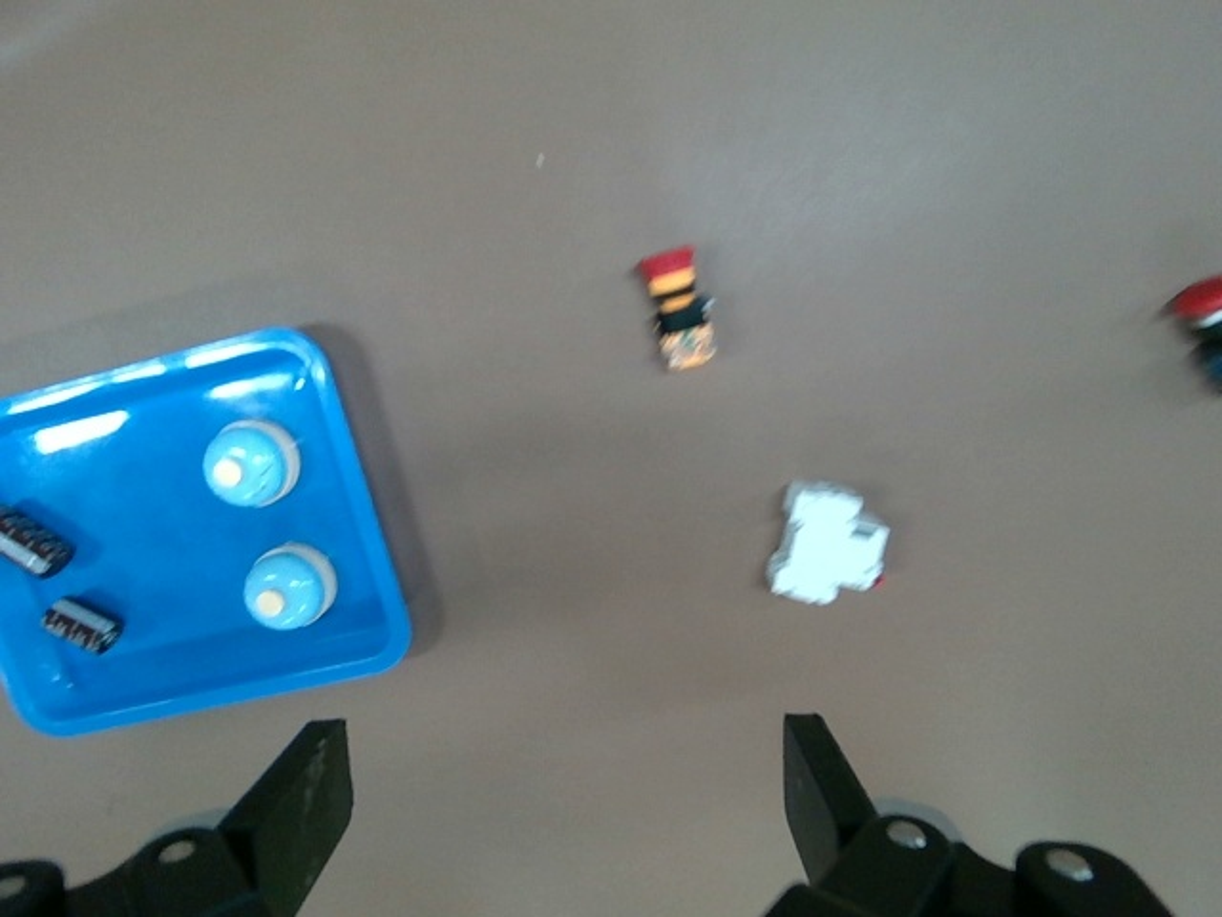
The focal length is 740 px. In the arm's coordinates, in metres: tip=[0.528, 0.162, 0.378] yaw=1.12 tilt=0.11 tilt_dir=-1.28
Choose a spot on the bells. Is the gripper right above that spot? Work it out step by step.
Bells: pixel (251, 463)
Where the gripper would land: (639, 441)
Error right in the picture ~ -0.272 m
Error up in the picture ~ -0.009 m
Picture right, in the arm's axes = (cos(yaw), sin(yaw)) = (cos(1.12), sin(1.12)) = (0.436, 0.900)
Picture up, in the arm's axes = (-sin(yaw), cos(yaw)) = (-0.900, 0.436)
Move = error right * picture right + error up * picture up = -0.272 * (0.436, 0.900) + (-0.009) * (-0.900, 0.436) = (-0.110, -0.249) m
Goal = tip + move = (0.528, 0.162) + (-0.110, -0.249) = (0.418, -0.087) m
Distance to move = sqrt((-0.110)**2 + (-0.249)**2) = 0.272 m
Lined up (within 0.02 m)? 0.272 >= 0.02, so no
